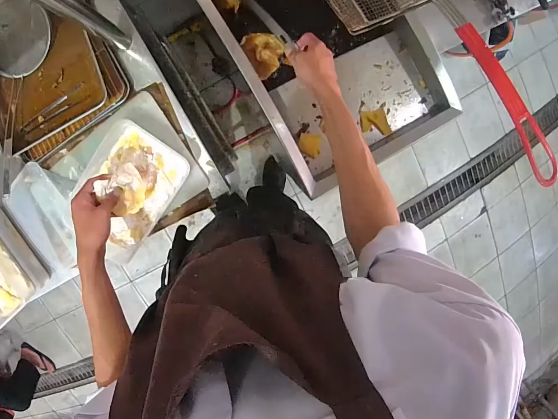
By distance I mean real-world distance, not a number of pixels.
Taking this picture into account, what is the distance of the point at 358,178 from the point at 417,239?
120 millimetres

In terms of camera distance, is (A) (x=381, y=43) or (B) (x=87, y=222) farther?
(A) (x=381, y=43)

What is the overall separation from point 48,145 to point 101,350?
0.453 meters

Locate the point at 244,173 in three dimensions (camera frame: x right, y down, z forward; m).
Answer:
(-0.157, -0.162, 1.557)

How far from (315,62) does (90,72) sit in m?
0.431

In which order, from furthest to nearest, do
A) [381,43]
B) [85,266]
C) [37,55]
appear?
[381,43] > [37,55] > [85,266]

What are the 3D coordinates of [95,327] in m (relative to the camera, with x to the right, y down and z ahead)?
(-0.263, 0.178, 0.432)

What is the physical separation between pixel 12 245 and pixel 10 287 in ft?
0.392

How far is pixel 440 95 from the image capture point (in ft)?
2.243

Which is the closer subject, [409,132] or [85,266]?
[85,266]

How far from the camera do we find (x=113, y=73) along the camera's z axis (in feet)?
1.934

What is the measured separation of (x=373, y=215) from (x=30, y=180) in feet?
2.236

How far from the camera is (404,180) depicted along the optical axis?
1.666 metres

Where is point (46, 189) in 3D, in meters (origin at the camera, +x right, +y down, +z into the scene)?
(-0.492, -0.041, 0.615)

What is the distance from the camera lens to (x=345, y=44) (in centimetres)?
71.4

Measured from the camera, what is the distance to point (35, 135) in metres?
0.582

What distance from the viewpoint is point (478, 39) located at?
351 mm

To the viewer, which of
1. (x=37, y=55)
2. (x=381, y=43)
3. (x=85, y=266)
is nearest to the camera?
(x=85, y=266)

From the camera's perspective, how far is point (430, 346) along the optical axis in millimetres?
195

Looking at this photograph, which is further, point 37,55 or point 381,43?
point 381,43

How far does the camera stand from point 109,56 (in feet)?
1.911

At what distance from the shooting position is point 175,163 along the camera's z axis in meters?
0.638

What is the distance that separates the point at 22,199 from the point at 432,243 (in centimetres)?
178.6
